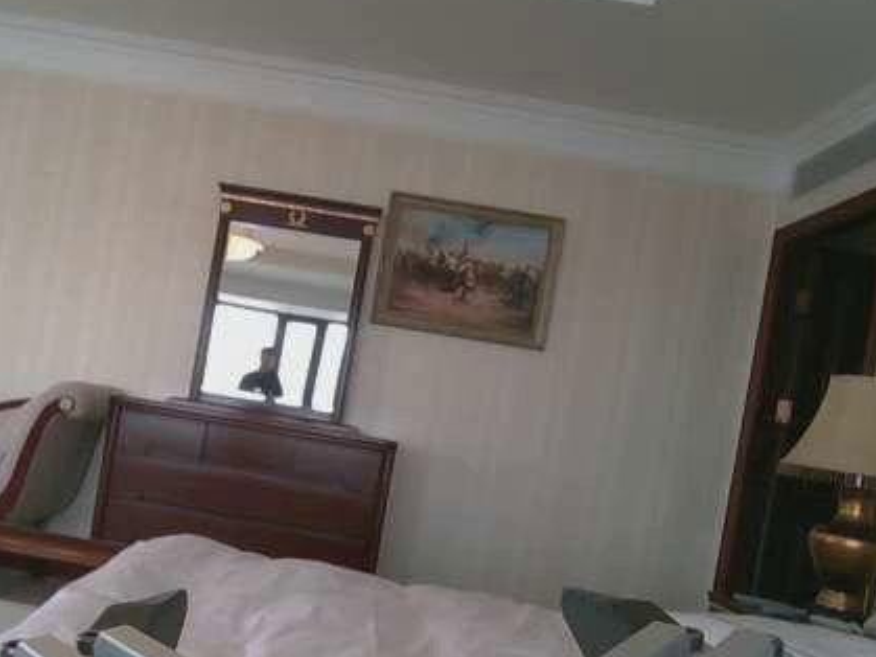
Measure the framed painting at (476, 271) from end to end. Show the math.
True span ~ 78.5 cm
Opposite edges: (380, 257), (554, 284)
Span in the image = sqrt((554 - 380)**2 + (284 - 257)**2) = 176 px
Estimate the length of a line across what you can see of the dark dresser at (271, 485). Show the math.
True span ~ 111.7 cm
Opposite edges: (103, 468), (386, 497)
Span in the image = sqrt((386 - 103)**2 + (497 - 468)**2) = 284 px
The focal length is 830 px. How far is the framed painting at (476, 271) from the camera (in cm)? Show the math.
Distance from the camera = focal length * true span / span in the image = 830 * 78.5 / 176 = 370.2 cm
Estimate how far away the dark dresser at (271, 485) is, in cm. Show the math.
Distance from the camera = focal length * true span / span in the image = 830 * 111.7 / 284 = 326.4 cm
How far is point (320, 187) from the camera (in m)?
3.695
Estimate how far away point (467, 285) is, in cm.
368.3
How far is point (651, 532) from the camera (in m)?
3.683
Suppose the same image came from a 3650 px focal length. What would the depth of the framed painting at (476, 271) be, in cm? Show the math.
Distance from the camera = focal length * true span / span in the image = 3650 * 78.5 / 176 = 1628.0 cm
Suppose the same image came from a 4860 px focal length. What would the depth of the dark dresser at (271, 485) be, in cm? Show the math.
Distance from the camera = focal length * true span / span in the image = 4860 * 111.7 / 284 = 1911.5 cm
